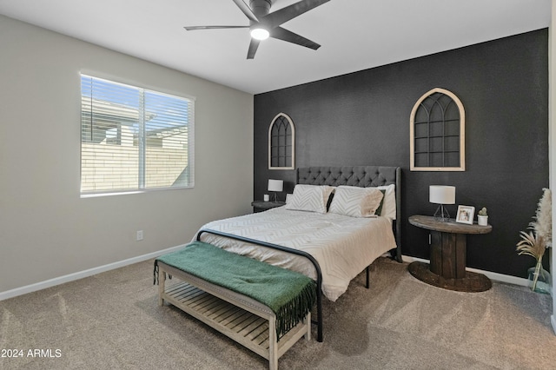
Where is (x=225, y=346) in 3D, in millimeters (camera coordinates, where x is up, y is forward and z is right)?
(-1149, 1882, -375)

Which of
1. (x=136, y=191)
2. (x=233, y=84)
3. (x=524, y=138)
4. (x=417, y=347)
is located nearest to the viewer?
(x=417, y=347)

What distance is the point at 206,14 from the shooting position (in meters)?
2.50

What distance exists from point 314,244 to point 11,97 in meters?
3.19

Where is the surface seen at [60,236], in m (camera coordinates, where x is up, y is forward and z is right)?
(-0.57, 2.89, -2.38)

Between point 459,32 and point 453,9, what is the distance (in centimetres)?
52

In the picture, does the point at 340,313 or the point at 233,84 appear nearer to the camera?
the point at 340,313

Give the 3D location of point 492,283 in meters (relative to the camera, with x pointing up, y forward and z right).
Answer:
(-1.08, 2.90, 2.35)

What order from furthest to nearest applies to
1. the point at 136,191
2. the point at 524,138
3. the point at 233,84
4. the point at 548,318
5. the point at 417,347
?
the point at 233,84
the point at 136,191
the point at 524,138
the point at 548,318
the point at 417,347

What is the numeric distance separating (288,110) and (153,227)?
2951 mm

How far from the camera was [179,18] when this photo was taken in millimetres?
2574

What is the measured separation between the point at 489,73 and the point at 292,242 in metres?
3.01

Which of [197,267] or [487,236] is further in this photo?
[487,236]

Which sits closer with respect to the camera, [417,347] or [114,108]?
[417,347]

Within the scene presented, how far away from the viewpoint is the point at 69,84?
2.91m

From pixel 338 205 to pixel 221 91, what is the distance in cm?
283

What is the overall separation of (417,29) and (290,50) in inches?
55.4

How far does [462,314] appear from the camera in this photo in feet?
7.45

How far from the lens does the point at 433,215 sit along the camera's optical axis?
11.0ft

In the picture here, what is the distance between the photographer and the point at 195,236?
2805mm

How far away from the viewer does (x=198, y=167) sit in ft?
14.1

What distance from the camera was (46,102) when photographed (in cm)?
276

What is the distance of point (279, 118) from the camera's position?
4934mm
